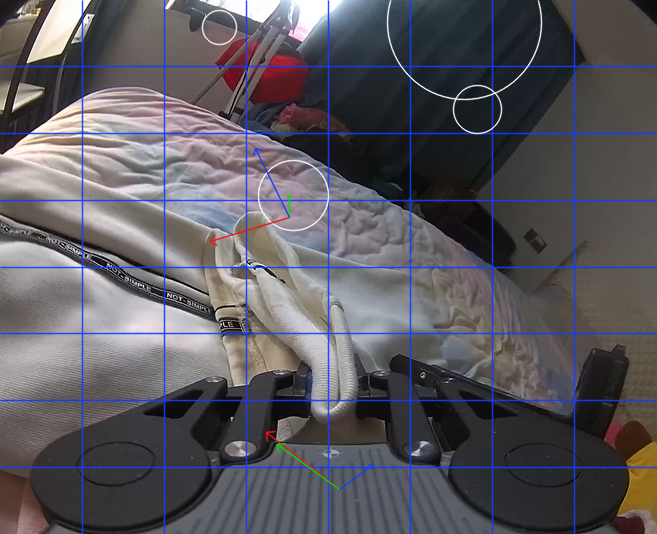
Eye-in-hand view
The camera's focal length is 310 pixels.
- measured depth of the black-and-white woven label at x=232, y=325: 20 cm
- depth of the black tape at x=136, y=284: 20 cm
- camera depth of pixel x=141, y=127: 37 cm
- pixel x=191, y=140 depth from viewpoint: 44 cm
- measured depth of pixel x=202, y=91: 96 cm
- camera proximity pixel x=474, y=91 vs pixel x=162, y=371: Pixel x=162, y=371
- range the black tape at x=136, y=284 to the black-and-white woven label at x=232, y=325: 9 cm
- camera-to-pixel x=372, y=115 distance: 157 cm
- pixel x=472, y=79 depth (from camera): 144 cm
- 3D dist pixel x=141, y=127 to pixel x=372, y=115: 150 cm
